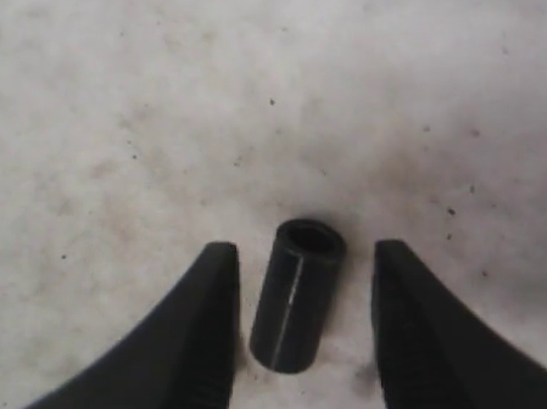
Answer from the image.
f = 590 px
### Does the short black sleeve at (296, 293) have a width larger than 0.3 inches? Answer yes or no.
Yes.

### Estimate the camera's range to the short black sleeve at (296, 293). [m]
0.145 metres.

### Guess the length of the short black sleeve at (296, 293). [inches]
1.5 inches.

